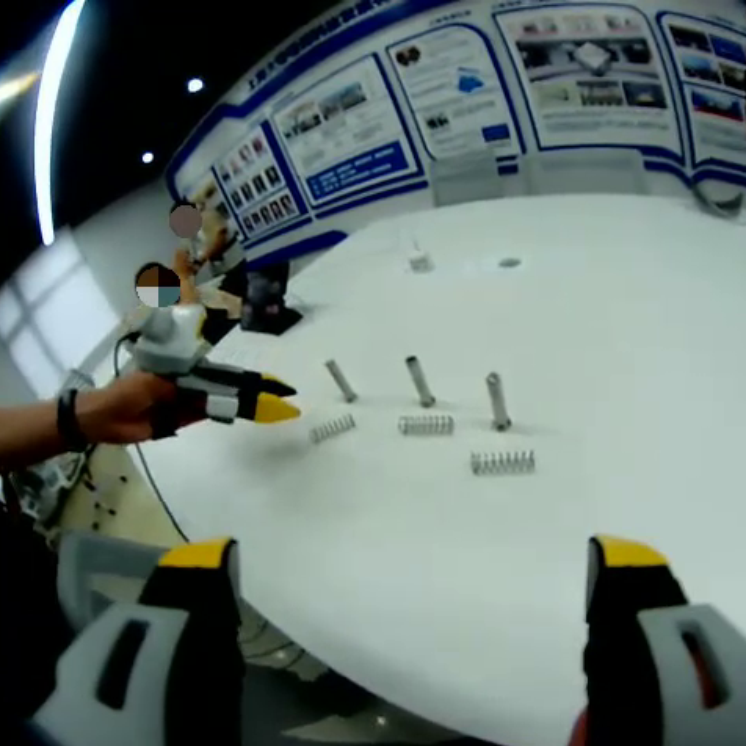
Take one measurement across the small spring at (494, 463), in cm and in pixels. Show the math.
Real span: about 5.2 cm
Edge pixels: (470, 465), (535, 461)
Span in the image = sqrt((535 - 470)^2 + (465 - 461)^2) = 65 px
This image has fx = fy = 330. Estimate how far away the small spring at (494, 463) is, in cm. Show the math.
Distance = focal length * real span / span in the image = 330 * 5.2 / 65 = 26.4 cm
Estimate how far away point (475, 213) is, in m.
0.855
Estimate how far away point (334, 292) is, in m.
0.693
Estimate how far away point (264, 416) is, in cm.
31.2
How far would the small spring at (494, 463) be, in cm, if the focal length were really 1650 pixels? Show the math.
Distance = focal length * real span / span in the image = 1650 * 5.2 / 65 = 132.0 cm
